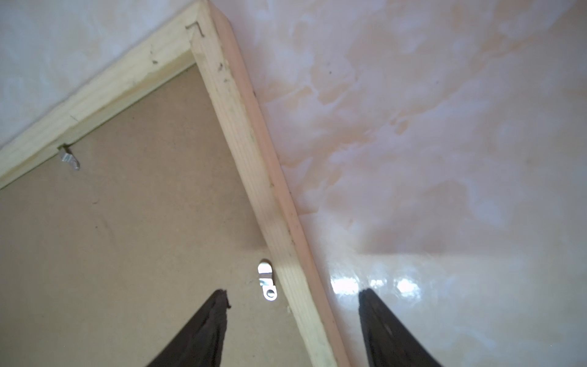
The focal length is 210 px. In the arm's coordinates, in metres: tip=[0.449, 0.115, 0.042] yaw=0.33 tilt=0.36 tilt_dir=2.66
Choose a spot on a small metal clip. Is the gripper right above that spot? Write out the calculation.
Small metal clip: at (266, 270)
Going straight down, the gripper lands at: (297, 277)
Error right in the picture ≈ -0.023 m
Error up in the picture ≈ -0.008 m (as if seen from straight overhead; perspective puts the point's pixel above the landing spot)
Picture right, in the arm's axes = (cos(yaw), sin(yaw)) = (cos(0.33), sin(0.33)) = (0.946, 0.324)
Picture up, in the arm's axes = (-sin(yaw), cos(yaw)) = (-0.324, 0.946)
Move = error right × picture right + error up × picture up = -0.023 × (0.946, 0.324) + (-0.008) × (-0.324, 0.946) = (-0.019, -0.015) m
Target = tip + move = (0.449, 0.115) + (-0.019, -0.015) = (0.430, 0.100) m
Length of the move = √((-0.019)² + (-0.015)²) = 0.024 m
Lined up (within 0.02 m)? 0.024 ≥ 0.02, so no
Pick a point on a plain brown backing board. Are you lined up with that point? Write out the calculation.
Plain brown backing board: at (125, 237)
Going straight down, the gripper lands at: (297, 277)
Error right in the picture ≈ -0.135 m
Error up in the picture ≈ 0.000 m
Picture right, in the arm's axes = (cos(yaw), sin(yaw)) = (cos(0.33), sin(0.33)) = (0.946, 0.324)
Picture up, in the arm's axes = (-sin(yaw), cos(yaw)) = (-0.324, 0.946)
Move = error right × picture right + error up × picture up = -0.135 × (0.946, 0.324) + 0.000 × (-0.324, 0.946) = (-0.128, -0.044) m
Target = tip + move = (0.449, 0.115) + (-0.128, -0.044) = (0.321, 0.071) m
Length of the move = √((-0.128)² + (-0.044)²) = 0.135 m
Lined up (within 0.02 m)? 0.135 ≥ 0.02, so no
